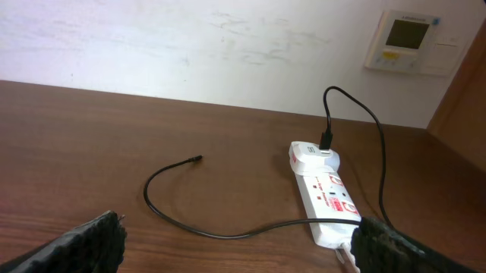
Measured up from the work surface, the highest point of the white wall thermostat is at 259 millimeters.
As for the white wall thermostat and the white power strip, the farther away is the white wall thermostat.
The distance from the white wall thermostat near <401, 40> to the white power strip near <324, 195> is 433 millimeters.
